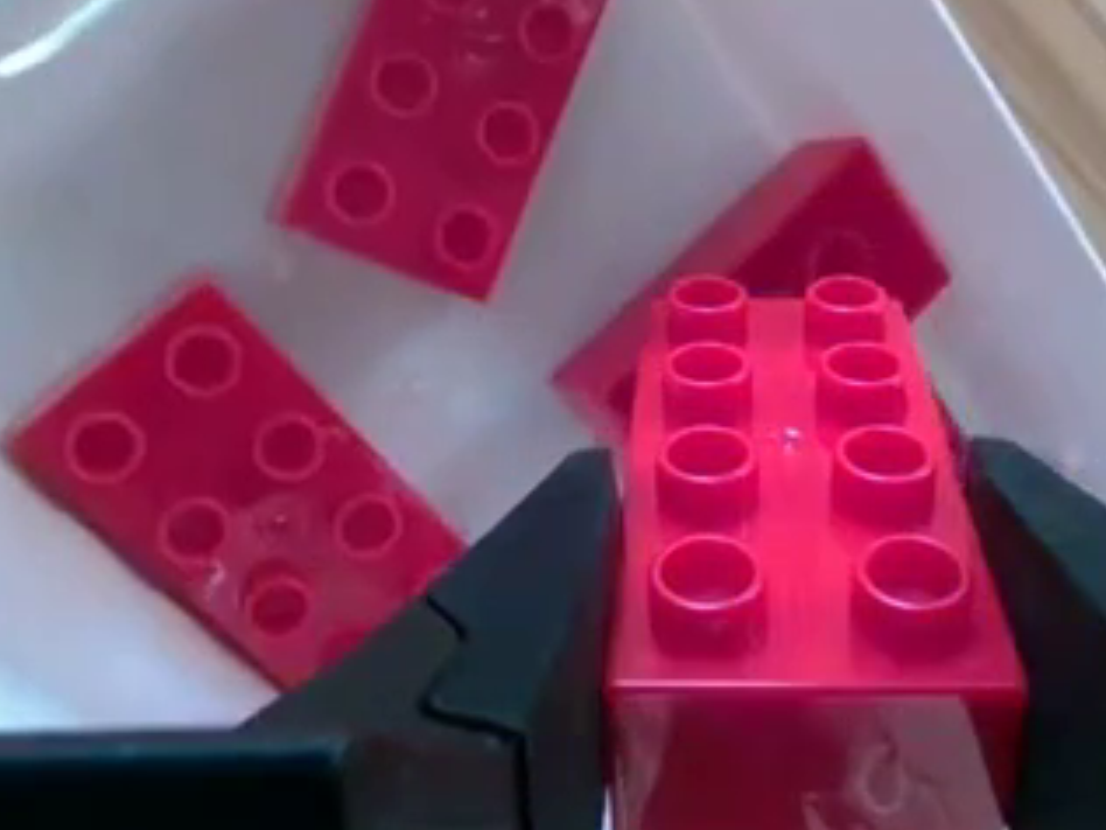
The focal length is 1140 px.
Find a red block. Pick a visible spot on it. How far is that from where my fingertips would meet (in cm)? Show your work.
Where the fingertips would meet: pixel (782, 498), depth: about 10.9 cm
Red block: pixel (187, 446), depth: about 15.3 cm
Ahead = object depth - fingertip depth = 15.3 - 10.9 = 4.4 cm
Right of the fingertips: about -7.6 cm
Down from the fingertips: about 0.1 cm
Distance = sqrt(ahead^2 + right^2 + down^2) = sqrt(4.4^2 + (-7.6)^2 + 0.1^2) = 8.8 cm
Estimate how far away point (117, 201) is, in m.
0.164
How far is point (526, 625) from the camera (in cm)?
7.1
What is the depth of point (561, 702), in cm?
7.1
